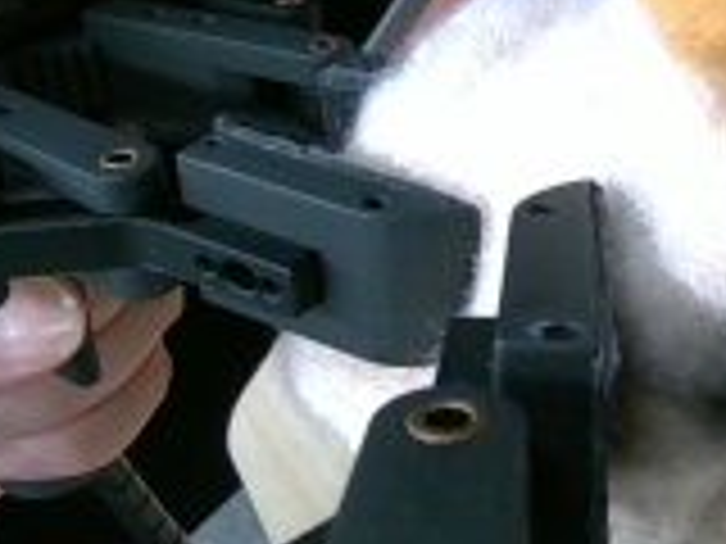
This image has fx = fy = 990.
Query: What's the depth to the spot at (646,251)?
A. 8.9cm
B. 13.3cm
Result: A
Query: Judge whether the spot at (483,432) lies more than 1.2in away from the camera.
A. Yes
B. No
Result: A
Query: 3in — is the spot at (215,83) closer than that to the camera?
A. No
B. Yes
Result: A
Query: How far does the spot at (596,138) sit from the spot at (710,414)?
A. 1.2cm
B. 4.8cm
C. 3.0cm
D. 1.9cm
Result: C
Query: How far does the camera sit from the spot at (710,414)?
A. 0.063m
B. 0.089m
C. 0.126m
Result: B
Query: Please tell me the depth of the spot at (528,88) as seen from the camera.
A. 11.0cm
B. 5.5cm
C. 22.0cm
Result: A
